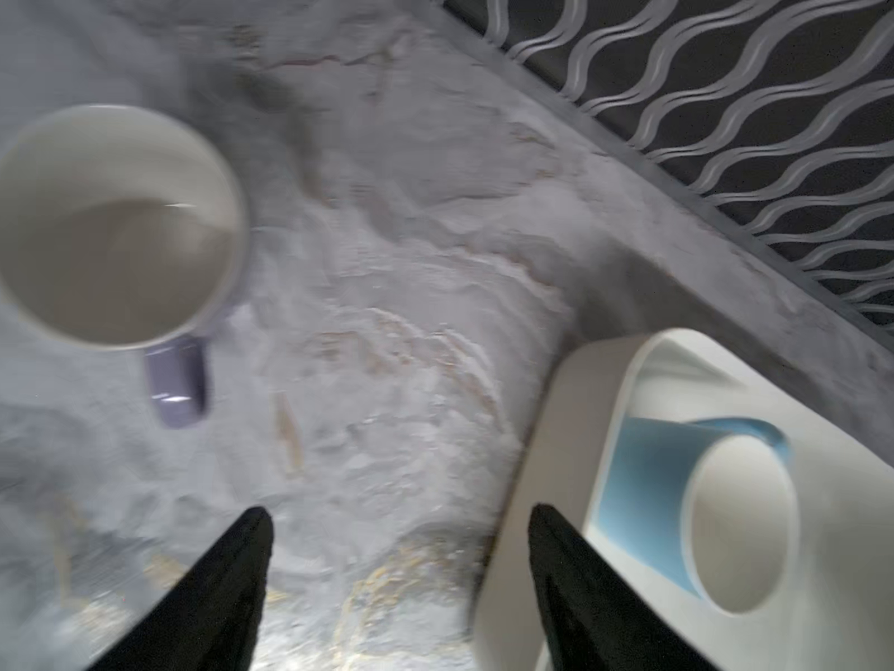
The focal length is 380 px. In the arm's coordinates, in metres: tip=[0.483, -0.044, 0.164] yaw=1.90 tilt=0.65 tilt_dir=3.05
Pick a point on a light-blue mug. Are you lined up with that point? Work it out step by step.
Light-blue mug: pixel (733, 546)
Where the gripper would land if it went straight down: (328, 431)
Offset right in the image: about 0.209 m
Offset up in the image: about -0.056 m
Image right, in the arm's axes = (cos(yaw), sin(yaw)) = (cos(1.90), sin(1.90)) = (-0.323, 0.946)
Image up, in the arm's axes = (-sin(yaw), cos(yaw)) = (-0.946, -0.323)
Move = offset right * image right + offset up * image up = 0.209 * (-0.323, 0.946) + (-0.056) * (-0.946, -0.323) = (-0.015, 0.216) m
Goal = tip + move = (0.483, -0.044) + (-0.015, 0.216) = (0.468, 0.172) m
Distance to move = sqrt((-0.015)^2 + 0.216^2) = 0.217 m
Lined up (within 0.02 m)? 0.217 >= 0.02, so no
